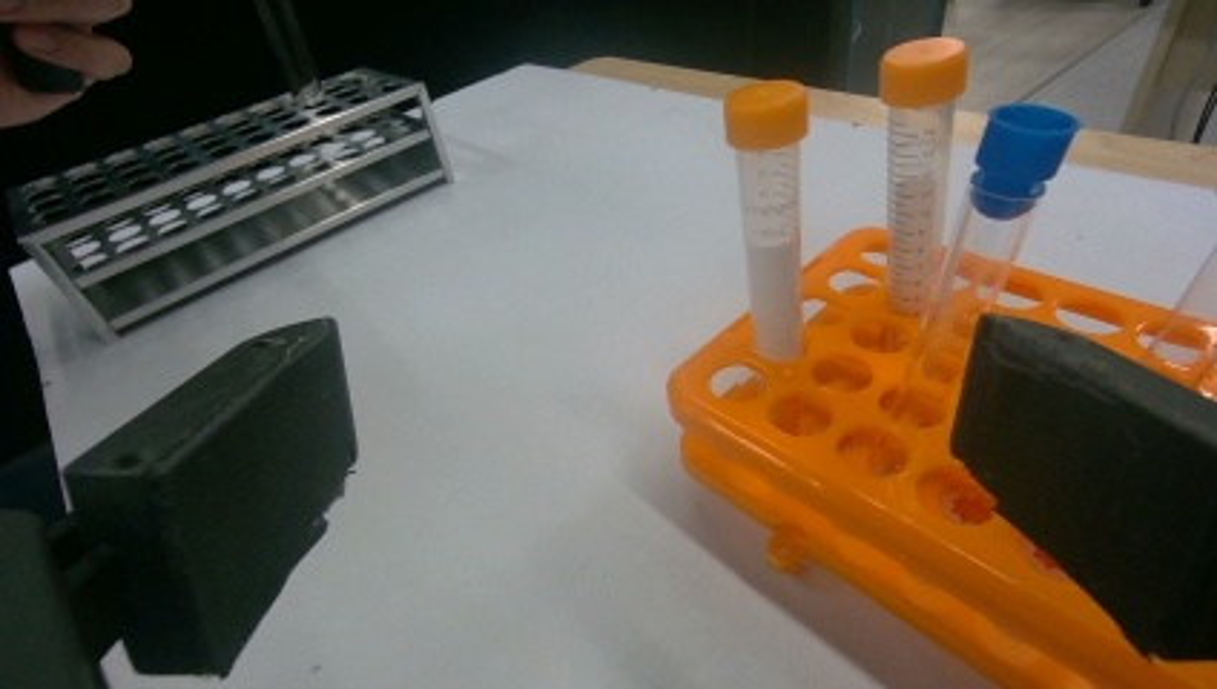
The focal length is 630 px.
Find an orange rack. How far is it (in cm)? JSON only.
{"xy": [848, 477], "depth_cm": 16.1}
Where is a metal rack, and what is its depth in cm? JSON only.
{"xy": [150, 222], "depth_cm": 38.7}
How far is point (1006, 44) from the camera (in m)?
2.42
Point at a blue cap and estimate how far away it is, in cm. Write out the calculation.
Position in the image: (1028, 133)
Endpoints: (983, 143), (1051, 175)
Apparent size = sqrt((1051 - 983)^2 + (175 - 143)^2) = 75 px
Physical size: about 1.4 cm
Distance from the camera = focal length * physical size / apparent size = 630 * 1.4 / 75 = 11.8 cm
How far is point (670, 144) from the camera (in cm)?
46.1
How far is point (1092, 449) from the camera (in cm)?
6.8
